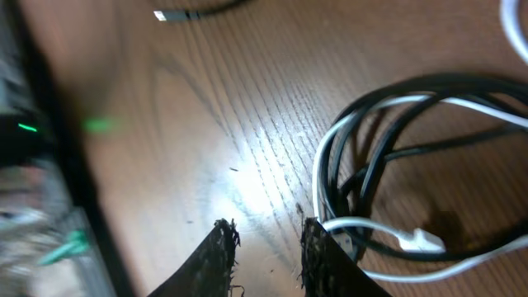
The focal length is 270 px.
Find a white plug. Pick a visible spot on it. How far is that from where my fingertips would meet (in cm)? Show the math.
Where the fingertips would meet: at (261, 245), depth ~ 9.5 cm
White plug: at (426, 242), depth ~ 12.5 cm
Ahead = object depth - fingertip depth = 12.5 - 9.5 = 3.0 cm
Right of the fingertips ~ 7.8 cm
Down from the fingertips ~ 1.0 cm
Distance = sqrt(ahead**2 + right**2 + down**2) = sqrt(3.0**2 + 7.8**2 + 1.0**2) = 8.4 cm
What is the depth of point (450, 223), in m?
0.135
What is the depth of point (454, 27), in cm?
12.6
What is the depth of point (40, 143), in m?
0.294
